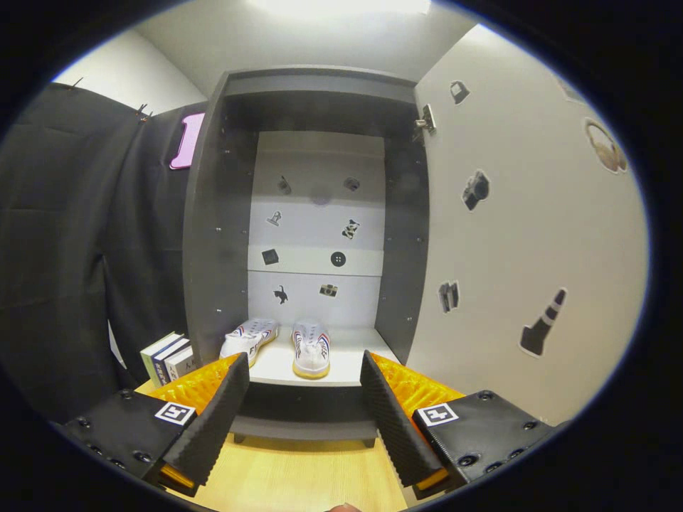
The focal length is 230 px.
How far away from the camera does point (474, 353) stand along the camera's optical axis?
0.198 meters

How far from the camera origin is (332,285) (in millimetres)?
594

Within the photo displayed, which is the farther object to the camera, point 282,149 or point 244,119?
point 282,149

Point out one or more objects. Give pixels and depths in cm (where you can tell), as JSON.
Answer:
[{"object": "grey shoe cabinet", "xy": [206, 234], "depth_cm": 31.1}, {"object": "wooden table", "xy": [292, 476]}]

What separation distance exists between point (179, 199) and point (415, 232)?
2.603 feet

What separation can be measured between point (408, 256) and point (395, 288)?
97mm

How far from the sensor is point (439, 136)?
0.275 metres

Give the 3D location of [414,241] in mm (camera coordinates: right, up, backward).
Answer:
(131, 30, -404)

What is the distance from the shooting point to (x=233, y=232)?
1.439 feet

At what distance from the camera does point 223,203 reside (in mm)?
368

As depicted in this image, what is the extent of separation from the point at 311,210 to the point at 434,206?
1.123 ft

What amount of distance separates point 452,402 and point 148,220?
3.301 feet

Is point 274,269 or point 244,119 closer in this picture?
point 244,119

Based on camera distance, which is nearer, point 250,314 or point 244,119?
point 244,119

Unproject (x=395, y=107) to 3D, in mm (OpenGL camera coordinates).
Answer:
(114, 324, -351)

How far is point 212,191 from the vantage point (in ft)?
1.040

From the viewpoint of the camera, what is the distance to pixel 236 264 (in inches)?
18.31

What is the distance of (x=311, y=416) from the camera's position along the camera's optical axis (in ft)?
1.316
